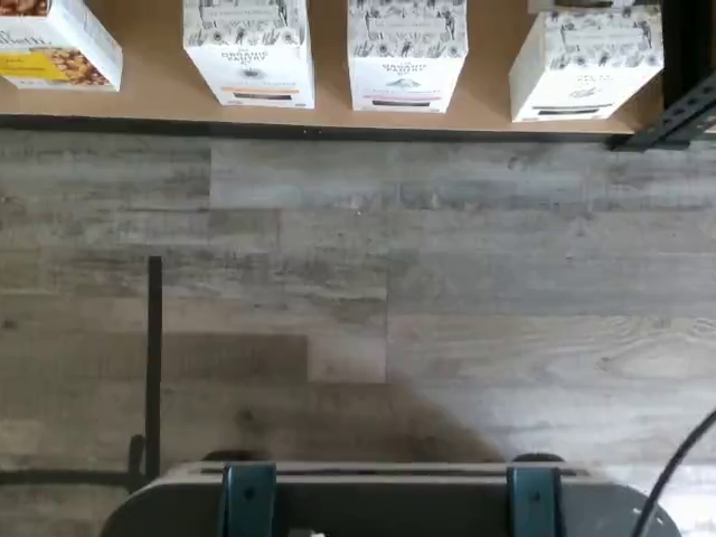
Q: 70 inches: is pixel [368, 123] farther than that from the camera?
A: No.
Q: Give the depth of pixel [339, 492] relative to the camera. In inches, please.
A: 23 inches.
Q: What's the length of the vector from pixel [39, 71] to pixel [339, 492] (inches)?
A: 24 inches.
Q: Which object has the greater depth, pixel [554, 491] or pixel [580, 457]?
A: Pixel [580, 457].
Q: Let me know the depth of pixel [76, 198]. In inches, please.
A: 37 inches.
